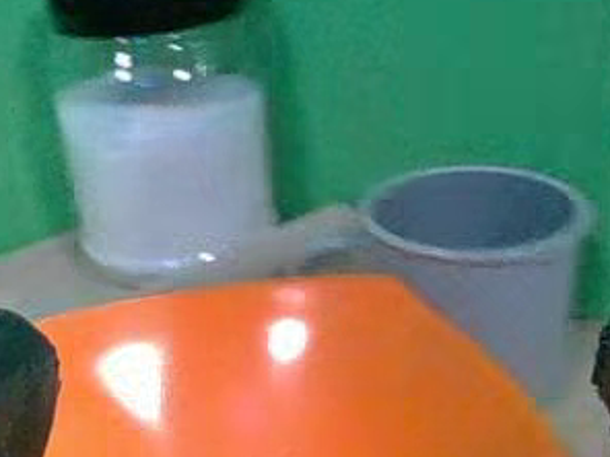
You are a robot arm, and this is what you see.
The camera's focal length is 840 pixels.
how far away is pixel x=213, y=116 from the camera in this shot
40 centimeters
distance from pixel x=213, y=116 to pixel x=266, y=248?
7 centimeters
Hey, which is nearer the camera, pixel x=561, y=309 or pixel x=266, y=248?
pixel x=561, y=309
